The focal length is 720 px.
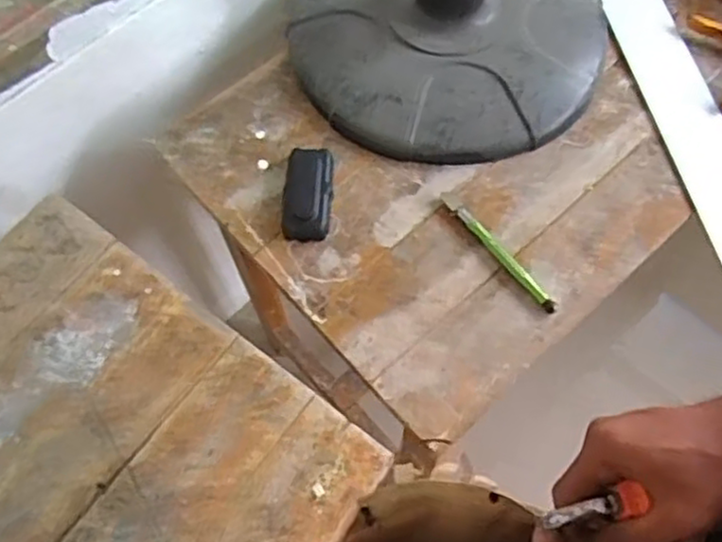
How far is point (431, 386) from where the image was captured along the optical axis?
709mm

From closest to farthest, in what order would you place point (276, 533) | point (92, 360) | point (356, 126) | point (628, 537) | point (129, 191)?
1. point (628, 537)
2. point (276, 533)
3. point (92, 360)
4. point (356, 126)
5. point (129, 191)

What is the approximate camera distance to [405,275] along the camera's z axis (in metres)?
0.760

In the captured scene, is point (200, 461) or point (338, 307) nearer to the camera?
point (200, 461)

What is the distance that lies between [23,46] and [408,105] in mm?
407

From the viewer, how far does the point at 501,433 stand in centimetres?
245.8

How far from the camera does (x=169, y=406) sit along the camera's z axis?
2.273 ft

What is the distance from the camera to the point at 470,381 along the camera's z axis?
0.710m

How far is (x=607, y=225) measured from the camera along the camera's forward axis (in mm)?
781

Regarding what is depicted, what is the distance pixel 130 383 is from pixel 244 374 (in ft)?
0.363

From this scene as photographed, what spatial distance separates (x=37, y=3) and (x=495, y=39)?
504mm

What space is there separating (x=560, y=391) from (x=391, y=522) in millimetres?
2235

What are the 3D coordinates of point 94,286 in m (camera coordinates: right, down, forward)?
(-0.275, 0.016, 0.747)

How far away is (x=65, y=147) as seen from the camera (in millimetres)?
890

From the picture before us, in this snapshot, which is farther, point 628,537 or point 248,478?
point 248,478

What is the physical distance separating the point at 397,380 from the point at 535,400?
1.941m

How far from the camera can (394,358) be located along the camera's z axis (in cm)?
72.5

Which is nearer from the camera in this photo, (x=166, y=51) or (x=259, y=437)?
(x=259, y=437)

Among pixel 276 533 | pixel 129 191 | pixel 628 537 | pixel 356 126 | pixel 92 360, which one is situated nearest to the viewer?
pixel 628 537

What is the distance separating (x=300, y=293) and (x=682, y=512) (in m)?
0.455

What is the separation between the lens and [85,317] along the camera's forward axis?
28.84 inches

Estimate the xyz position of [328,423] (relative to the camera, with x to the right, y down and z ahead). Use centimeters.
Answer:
(-3.0, 14.4, 68.2)

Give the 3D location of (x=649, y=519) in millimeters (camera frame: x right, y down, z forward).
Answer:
(160, 138, 395)
